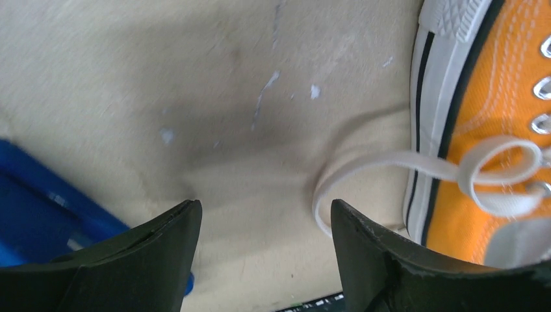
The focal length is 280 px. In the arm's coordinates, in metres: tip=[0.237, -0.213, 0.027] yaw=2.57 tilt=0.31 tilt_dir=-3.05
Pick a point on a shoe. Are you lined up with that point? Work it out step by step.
Shoe: pixel (499, 123)
Where the gripper would land: (259, 187)
Gap right in the image ≈ 0.095 m
Gap up in the image ≈ 0.052 m
Image right, in the arm's axes = (cos(yaw), sin(yaw)) = (cos(2.57), sin(2.57)) = (-0.841, 0.541)
Image up, in the arm's axes = (-sin(yaw), cos(yaw)) = (-0.541, -0.841)
Move = gap right * image right + gap up * image up = 0.095 * (-0.841, 0.541) + 0.052 * (-0.541, -0.841) = (-0.108, 0.008) m
Goal = tip + move = (0.237, -0.213) + (-0.108, 0.008) = (0.129, -0.205) m
Length of the move = sqrt((-0.108)^2 + 0.008^2) = 0.108 m
Lined up (within 0.02 m)? 0.108 >= 0.02, so no
